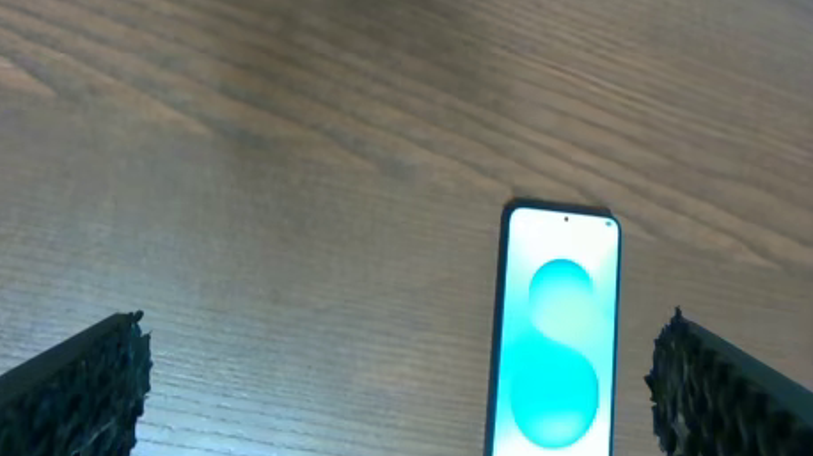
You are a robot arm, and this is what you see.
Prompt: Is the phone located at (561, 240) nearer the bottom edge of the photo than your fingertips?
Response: no

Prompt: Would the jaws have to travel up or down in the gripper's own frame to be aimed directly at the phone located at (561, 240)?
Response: down

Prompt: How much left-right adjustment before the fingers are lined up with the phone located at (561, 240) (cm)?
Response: right by 9.0

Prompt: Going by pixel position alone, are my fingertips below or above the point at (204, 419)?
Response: above

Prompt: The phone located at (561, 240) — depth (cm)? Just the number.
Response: 33.0

